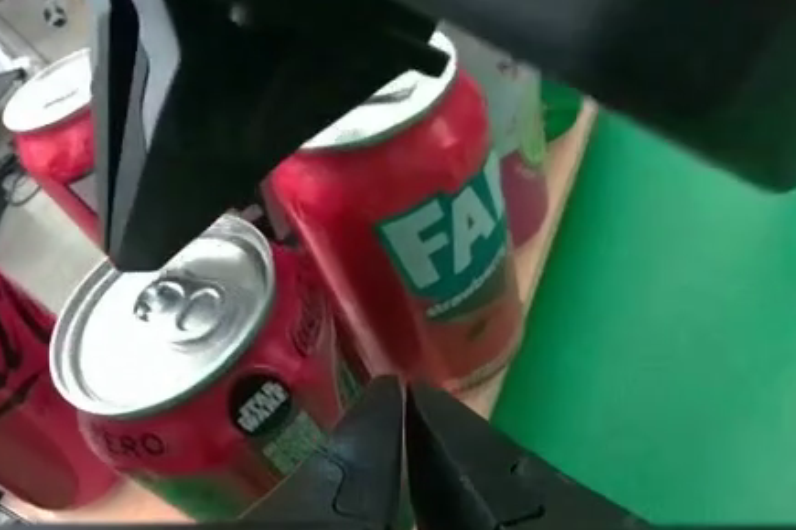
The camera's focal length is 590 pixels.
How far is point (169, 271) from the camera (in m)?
0.136
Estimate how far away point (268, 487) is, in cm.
12.8
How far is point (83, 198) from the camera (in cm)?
23.0
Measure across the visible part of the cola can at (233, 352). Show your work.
Physical size ≈ 5.7 cm
Endpoints: (88, 435), (325, 300)
Apparent size = √((325 − 88)² + (435 − 300)²) = 273 px
